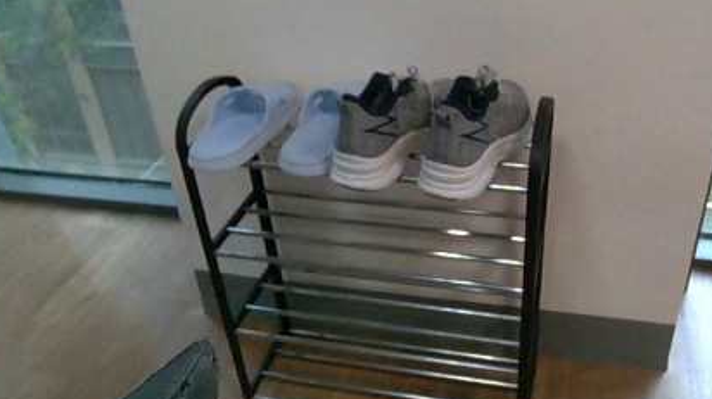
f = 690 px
- Figure out the length of the grey sneaker seen at (479, 121).
Options: 6.9 in | 13.1 in
- 6.9 in
